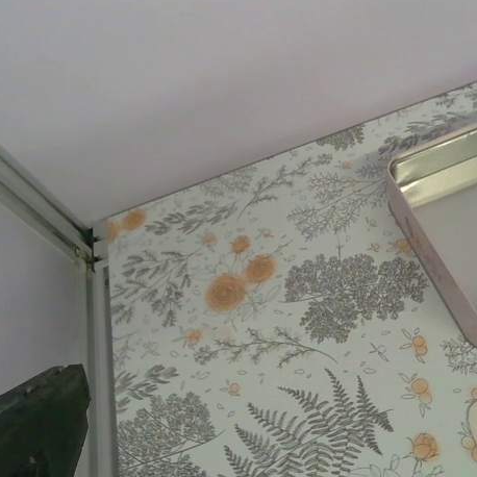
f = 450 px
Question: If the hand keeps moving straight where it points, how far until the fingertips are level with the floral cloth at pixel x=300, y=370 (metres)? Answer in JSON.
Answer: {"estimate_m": 0.226}

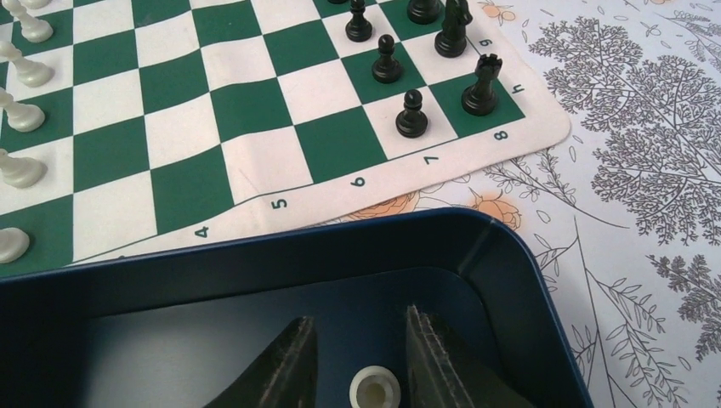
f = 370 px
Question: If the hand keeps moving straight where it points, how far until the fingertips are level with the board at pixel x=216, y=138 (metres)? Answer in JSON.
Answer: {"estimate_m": 0.108}

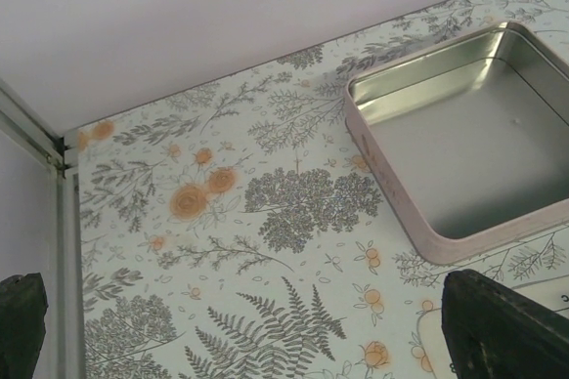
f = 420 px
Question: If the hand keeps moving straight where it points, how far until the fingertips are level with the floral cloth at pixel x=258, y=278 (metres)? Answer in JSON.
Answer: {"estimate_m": 0.223}

